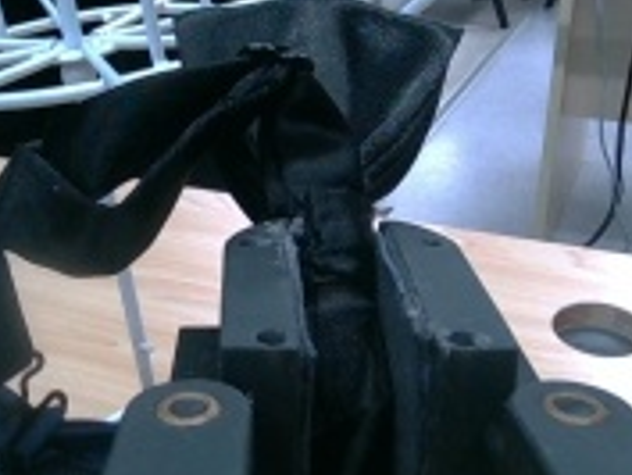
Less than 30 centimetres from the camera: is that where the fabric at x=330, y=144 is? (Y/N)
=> Y.
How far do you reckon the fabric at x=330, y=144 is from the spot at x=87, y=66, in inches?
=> ~5.1 inches
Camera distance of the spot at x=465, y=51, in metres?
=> Its depth is about 2.995 metres.
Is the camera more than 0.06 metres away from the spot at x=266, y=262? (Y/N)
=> Y.
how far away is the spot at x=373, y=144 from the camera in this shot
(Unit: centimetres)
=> Its depth is about 12.3 centimetres.
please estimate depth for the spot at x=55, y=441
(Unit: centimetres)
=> It's 19.9 centimetres away.
